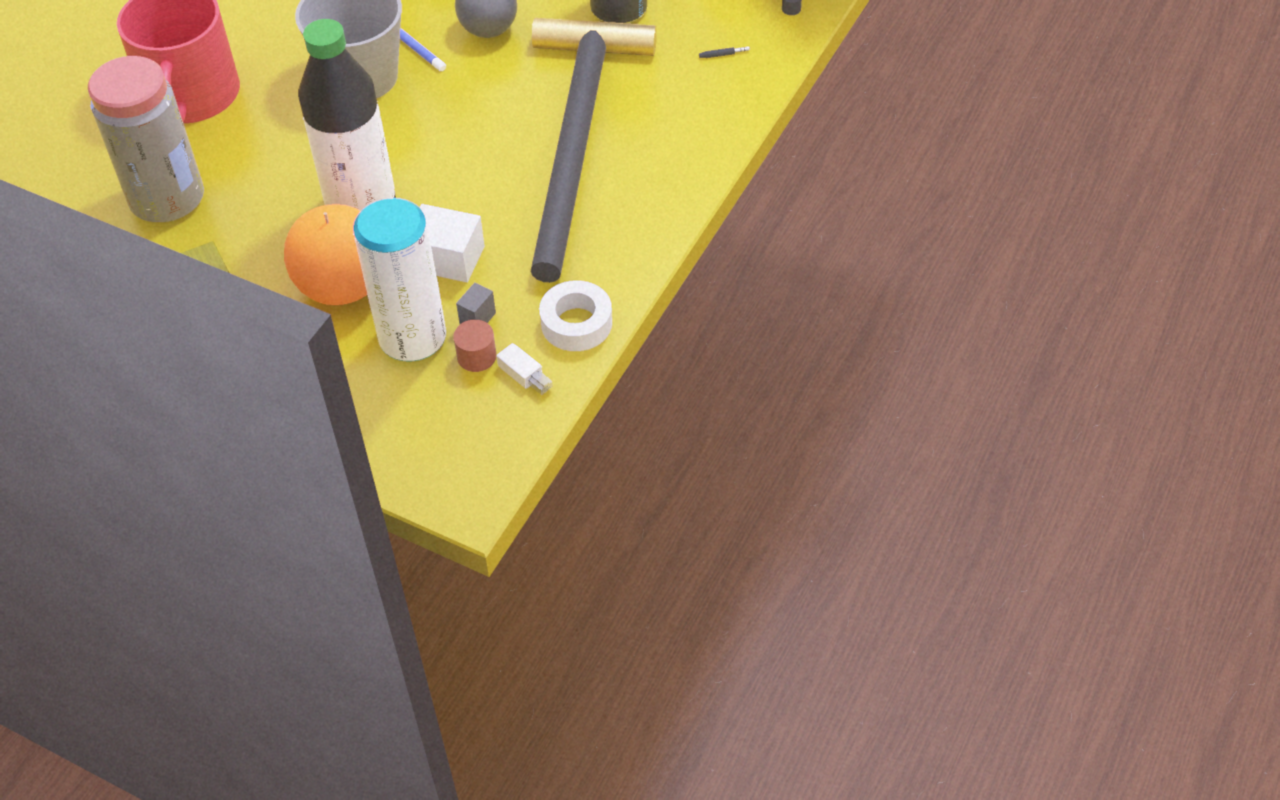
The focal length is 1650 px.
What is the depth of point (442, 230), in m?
1.32
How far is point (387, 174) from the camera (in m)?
1.35
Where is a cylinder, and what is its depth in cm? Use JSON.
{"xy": [475, 345], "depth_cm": 126.1}
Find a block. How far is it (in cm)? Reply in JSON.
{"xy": [476, 304], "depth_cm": 128.4}
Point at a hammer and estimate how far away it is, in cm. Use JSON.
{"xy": [576, 121], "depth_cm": 140.7}
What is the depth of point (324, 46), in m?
1.23
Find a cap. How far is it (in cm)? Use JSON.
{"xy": [791, 7], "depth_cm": 151.5}
